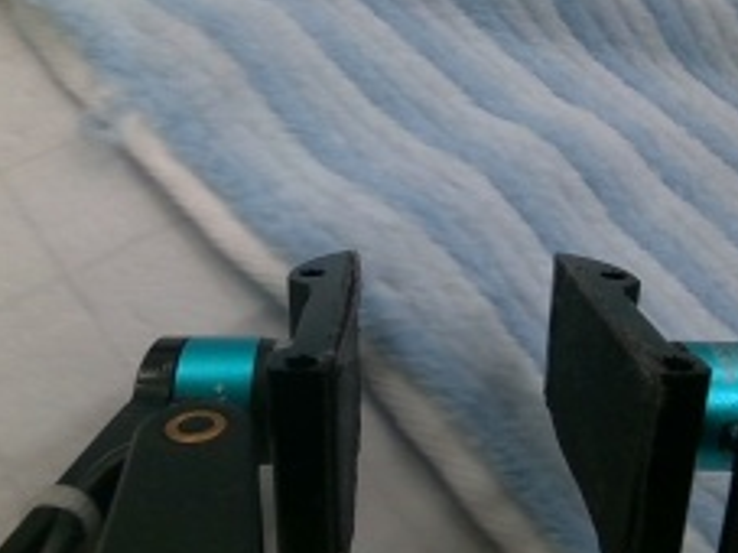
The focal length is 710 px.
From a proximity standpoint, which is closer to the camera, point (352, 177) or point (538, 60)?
point (352, 177)

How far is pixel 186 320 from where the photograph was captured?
0.112 metres

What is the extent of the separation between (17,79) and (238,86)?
4.0 centimetres

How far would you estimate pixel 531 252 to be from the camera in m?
0.133

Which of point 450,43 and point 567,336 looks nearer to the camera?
point 567,336

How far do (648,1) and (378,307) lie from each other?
0.118m

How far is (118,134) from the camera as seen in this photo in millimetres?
129

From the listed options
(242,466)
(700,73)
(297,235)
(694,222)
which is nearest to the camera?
(242,466)

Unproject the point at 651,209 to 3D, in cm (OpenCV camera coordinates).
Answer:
(5.9, -1.4, 14.5)

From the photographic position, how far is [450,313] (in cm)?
12.2

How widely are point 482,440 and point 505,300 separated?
0.027 m

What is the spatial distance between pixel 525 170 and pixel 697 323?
4.5cm

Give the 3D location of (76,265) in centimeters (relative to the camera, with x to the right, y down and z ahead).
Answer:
(-4.6, -0.2, 11.3)

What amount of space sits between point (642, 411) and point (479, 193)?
0.242 feet

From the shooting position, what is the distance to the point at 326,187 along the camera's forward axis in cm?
13.2

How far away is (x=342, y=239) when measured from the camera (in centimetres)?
12.6

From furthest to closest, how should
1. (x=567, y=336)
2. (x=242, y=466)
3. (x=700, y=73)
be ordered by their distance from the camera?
(x=700, y=73) > (x=567, y=336) > (x=242, y=466)

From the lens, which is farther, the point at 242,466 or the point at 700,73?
the point at 700,73

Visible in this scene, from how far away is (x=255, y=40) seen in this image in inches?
5.85

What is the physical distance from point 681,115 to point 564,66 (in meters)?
0.030

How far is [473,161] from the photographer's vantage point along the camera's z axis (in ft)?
0.468

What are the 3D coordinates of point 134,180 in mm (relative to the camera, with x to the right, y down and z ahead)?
(-41, -17, 124)

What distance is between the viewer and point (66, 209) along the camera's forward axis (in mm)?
118
